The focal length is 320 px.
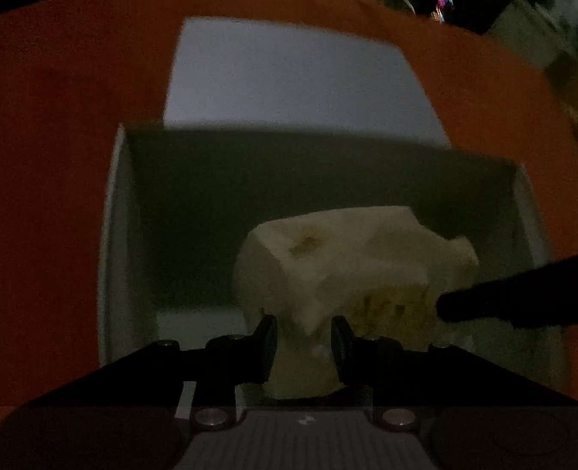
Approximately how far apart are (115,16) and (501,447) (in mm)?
679

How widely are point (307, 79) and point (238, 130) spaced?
0.224 metres

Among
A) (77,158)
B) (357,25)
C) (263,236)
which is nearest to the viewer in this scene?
(263,236)

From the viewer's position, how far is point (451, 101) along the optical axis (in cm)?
48.5

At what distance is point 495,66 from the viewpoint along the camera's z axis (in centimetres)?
61.2

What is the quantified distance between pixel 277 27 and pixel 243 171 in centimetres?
32.7

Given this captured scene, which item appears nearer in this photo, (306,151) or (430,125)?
(306,151)

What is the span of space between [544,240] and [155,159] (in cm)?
33.6

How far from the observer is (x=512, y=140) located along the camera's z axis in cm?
49.3

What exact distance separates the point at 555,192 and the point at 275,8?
2.128ft

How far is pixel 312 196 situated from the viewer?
0.237 m

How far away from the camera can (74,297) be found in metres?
0.253

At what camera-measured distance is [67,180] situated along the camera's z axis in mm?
292

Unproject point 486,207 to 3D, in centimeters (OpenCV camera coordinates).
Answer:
(20.0, -3.1, 28.2)

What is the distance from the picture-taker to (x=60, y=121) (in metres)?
0.317

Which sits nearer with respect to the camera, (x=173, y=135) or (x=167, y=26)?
(x=173, y=135)

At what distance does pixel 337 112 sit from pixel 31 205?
367 mm

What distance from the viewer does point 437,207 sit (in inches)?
10.67

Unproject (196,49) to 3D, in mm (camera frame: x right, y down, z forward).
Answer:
(-120, -238, 351)

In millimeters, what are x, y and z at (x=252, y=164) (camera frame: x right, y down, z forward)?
(-24, -46, 208)

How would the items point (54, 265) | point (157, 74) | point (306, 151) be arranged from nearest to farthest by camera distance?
point (306, 151)
point (54, 265)
point (157, 74)

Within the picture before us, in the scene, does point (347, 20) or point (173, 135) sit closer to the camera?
point (173, 135)

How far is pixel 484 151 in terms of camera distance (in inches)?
17.74
